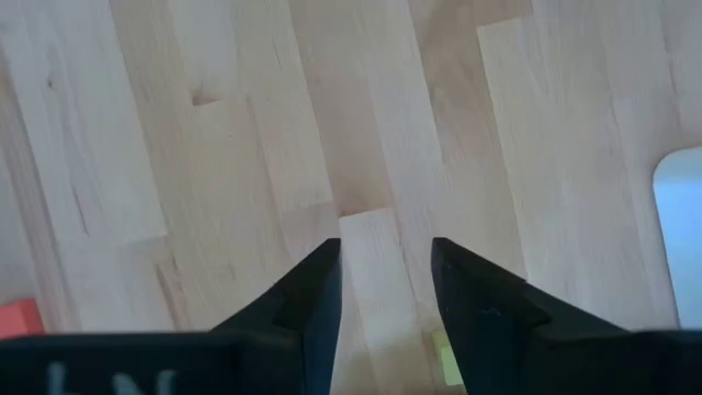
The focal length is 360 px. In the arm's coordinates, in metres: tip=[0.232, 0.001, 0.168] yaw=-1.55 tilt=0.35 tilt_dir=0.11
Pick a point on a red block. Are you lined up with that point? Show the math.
Red block: pixel (20, 319)
Spot straight below the gripper: (369, 217)
Error right in the picture ≈ -0.287 m
Error up in the picture ≈ -0.085 m
Picture right, in the arm's axes = (cos(yaw), sin(yaw)) = (cos(-1.55), sin(-1.55)) = (0.021, -1.000)
Picture up, in the arm's axes = (-sin(yaw), cos(yaw)) = (1.000, 0.021)
Move = error right × picture right + error up × picture up = -0.287 × (0.021, -1.000) + (-0.085) × (1.000, 0.021) = (-0.091, 0.285) m
Goal = tip + move = (0.232, 0.001) + (-0.091, 0.285) = (0.141, 0.286) m
Distance to move = √((-0.091)² + 0.285²) = 0.299 m
Lined up (within 0.02 m)? 0.299 ≥ 0.02, so no
